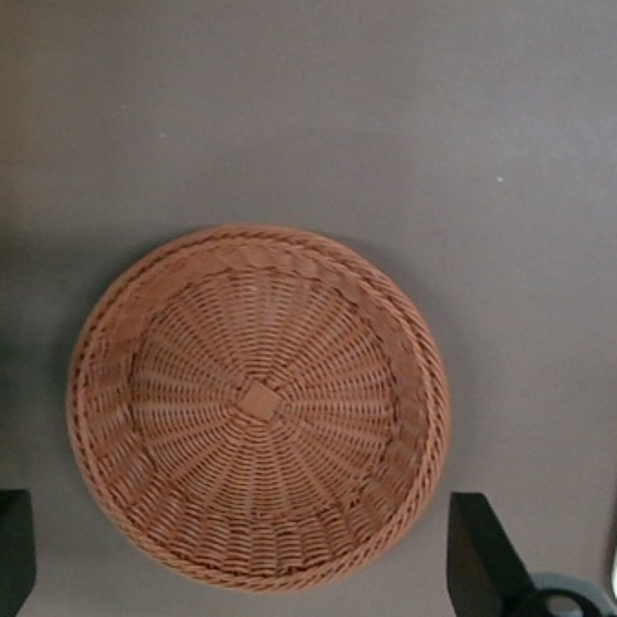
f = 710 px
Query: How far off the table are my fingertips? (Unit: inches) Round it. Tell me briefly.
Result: I'd estimate 16 in.
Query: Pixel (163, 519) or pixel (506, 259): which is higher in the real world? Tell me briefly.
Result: It's pixel (163, 519).
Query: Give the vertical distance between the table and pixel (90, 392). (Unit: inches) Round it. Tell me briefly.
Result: It's 2 in up.
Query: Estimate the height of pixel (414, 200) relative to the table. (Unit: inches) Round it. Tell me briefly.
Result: It's 0 in up.
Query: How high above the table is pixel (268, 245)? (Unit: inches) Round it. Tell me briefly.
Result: Its height is 2 in.
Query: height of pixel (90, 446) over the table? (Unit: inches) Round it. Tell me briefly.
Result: It's 2 in up.
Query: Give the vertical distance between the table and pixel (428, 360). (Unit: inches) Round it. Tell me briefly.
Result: It's 2 in up.
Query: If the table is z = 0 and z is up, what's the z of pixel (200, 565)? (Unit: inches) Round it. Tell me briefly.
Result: Its height is 2 in.
